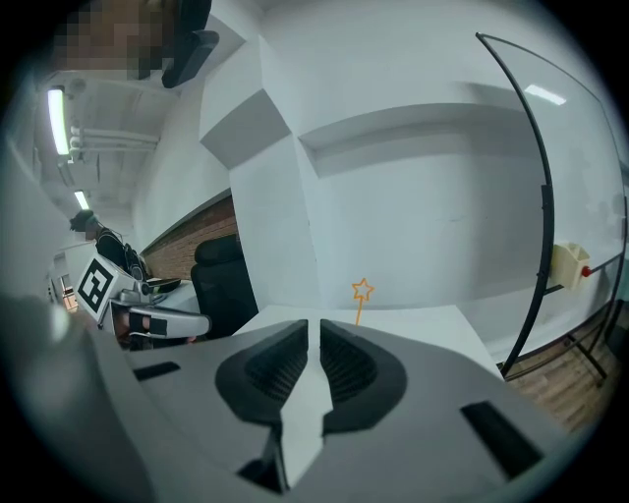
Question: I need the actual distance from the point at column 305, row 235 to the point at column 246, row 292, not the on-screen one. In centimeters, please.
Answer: That's roughly 54.1 cm.

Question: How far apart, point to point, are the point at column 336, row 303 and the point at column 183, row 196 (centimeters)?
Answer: Roughly 142.8 cm.

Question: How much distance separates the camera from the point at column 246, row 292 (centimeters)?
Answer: Somewhere near 81.2 cm.

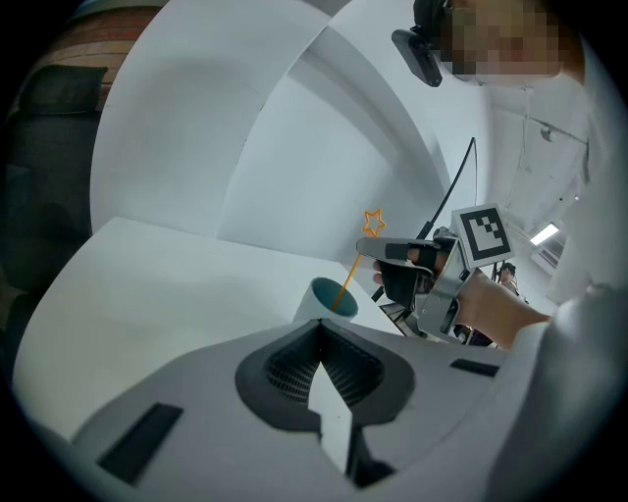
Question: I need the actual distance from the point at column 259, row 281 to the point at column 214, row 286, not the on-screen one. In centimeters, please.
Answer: That's roughly 10.1 cm.

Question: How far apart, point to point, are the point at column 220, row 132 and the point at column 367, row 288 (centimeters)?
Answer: Roughly 146.6 cm.

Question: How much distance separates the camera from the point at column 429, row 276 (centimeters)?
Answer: Somewhere near 15.0 cm.

